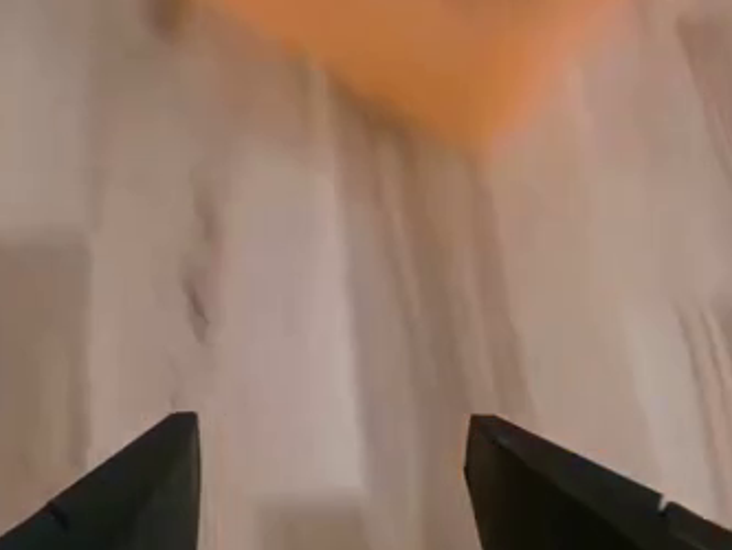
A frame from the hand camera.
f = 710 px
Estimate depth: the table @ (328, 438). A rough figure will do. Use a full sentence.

The depth of the table @ (328, 438) is 20 cm.

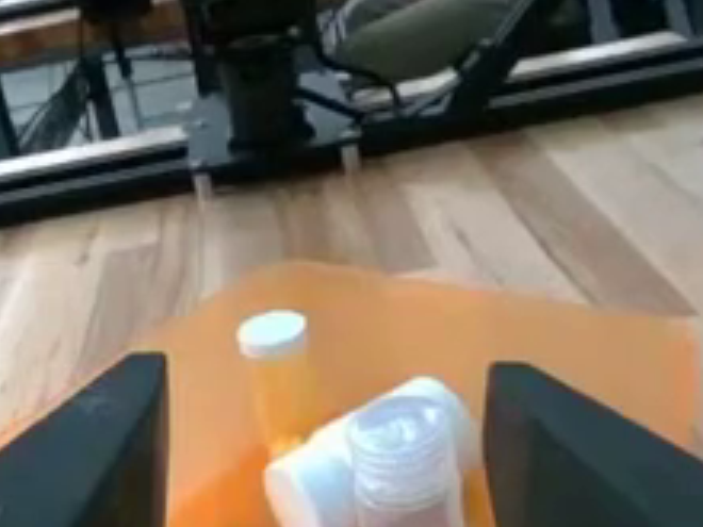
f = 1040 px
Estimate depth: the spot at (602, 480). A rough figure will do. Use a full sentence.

The depth of the spot at (602, 480) is 8 cm.

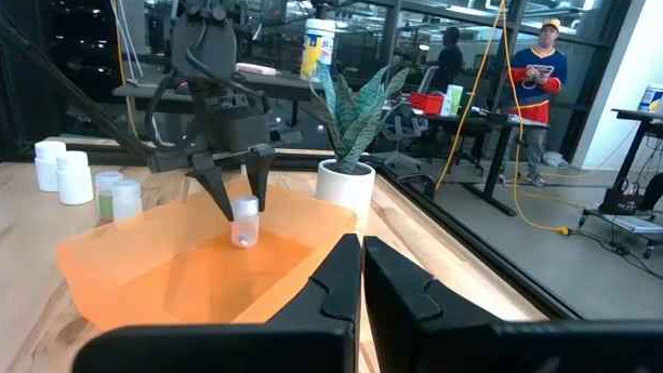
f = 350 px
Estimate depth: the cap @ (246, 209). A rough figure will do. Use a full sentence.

The depth of the cap @ (246, 209) is 43 cm.

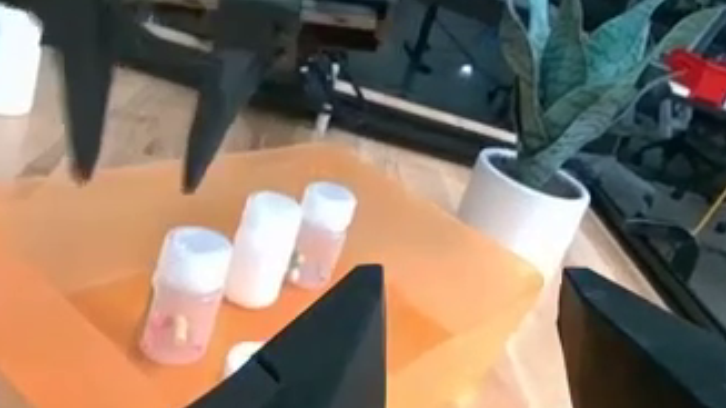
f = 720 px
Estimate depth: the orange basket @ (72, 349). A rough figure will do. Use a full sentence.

The depth of the orange basket @ (72, 349) is 28 cm.

